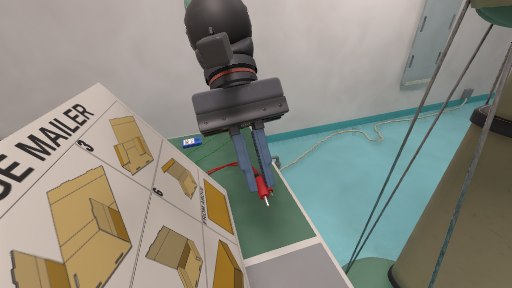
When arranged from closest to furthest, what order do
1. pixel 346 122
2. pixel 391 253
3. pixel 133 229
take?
pixel 133 229 < pixel 391 253 < pixel 346 122

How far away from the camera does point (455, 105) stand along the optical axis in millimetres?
2902

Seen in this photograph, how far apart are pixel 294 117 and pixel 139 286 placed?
2.18 metres

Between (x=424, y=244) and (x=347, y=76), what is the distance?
74.97 inches

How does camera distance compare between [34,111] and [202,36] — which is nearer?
[202,36]

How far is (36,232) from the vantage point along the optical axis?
120mm

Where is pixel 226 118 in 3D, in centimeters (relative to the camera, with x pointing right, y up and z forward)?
(-3.5, 3.0, 23.3)

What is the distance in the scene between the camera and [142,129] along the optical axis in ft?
1.00

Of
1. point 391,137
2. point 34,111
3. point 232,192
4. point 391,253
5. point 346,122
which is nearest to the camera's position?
point 232,192

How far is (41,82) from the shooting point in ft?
4.80

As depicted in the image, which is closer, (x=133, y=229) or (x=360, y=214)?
(x=133, y=229)

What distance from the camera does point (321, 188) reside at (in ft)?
5.33

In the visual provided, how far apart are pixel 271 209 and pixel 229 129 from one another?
0.23 m

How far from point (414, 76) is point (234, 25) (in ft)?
9.74

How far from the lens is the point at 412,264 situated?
71.4cm

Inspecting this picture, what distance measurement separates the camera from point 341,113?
7.842 feet

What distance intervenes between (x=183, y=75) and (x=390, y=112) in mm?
2551

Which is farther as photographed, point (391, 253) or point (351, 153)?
point (351, 153)

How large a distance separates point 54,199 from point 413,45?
2983mm

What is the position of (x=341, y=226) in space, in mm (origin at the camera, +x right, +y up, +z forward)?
(566, -546, 1316)

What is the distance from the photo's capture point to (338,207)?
4.759 ft

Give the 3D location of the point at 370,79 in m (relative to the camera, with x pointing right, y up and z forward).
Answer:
(1.309, 0.737, 2.272)

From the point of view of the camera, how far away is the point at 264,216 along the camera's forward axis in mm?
390
